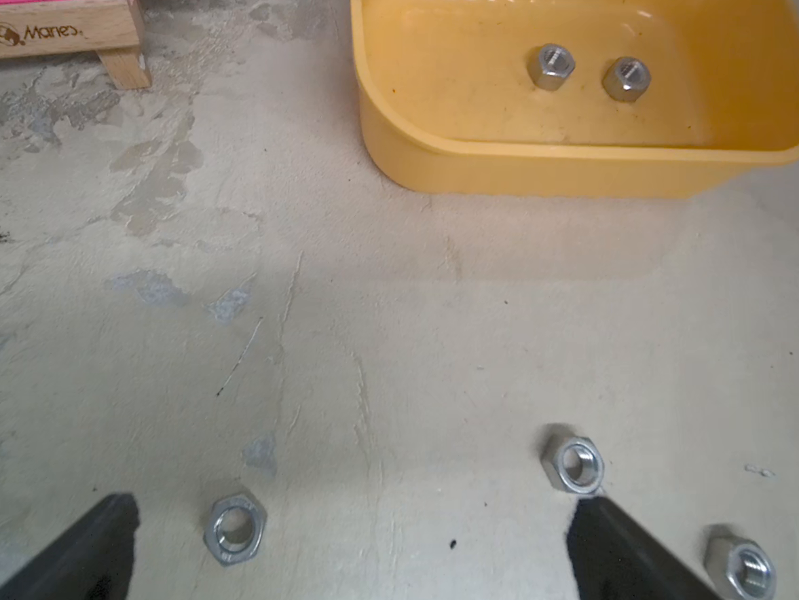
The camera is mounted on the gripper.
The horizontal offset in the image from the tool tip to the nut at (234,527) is 0.057 metres to the left.
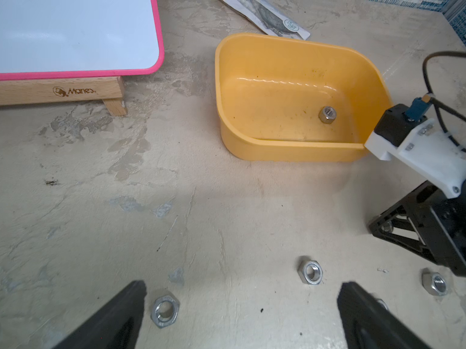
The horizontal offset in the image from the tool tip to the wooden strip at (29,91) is 0.210 metres to the left.
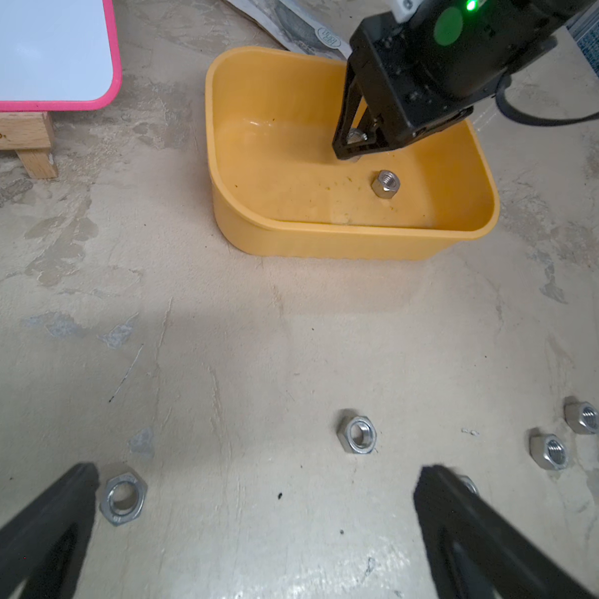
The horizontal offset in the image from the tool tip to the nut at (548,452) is 0.234 metres to the right.
